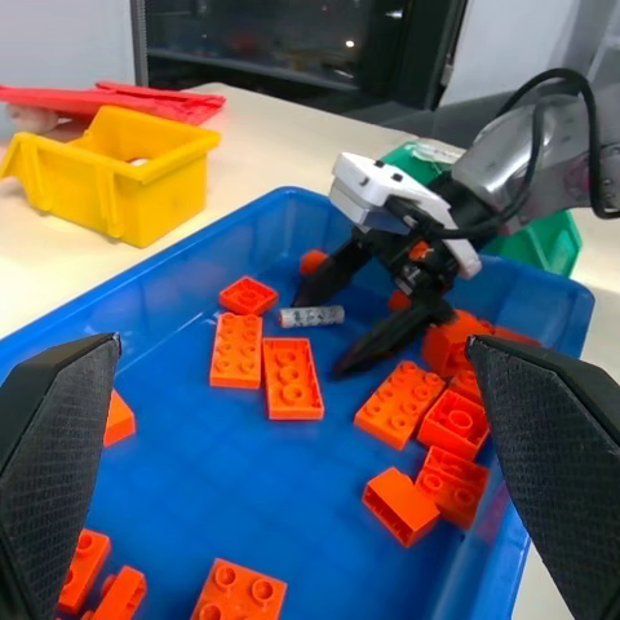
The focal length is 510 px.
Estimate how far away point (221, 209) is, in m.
0.515
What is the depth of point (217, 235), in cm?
34.8
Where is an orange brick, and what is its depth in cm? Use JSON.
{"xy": [390, 416], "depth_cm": 28.7}
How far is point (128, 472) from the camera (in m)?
0.257
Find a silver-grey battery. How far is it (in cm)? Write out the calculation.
Position in the image: (323, 315)
Endpoints: (279, 318), (343, 314)
Size in the image = sqrt((343 - 279)^2 + (318 - 314)^2) = 64 px
Actual size: about 4.7 cm
Depth = focal length * actual size / size in the image = 510 * 4.7 / 64 = 37.5 cm
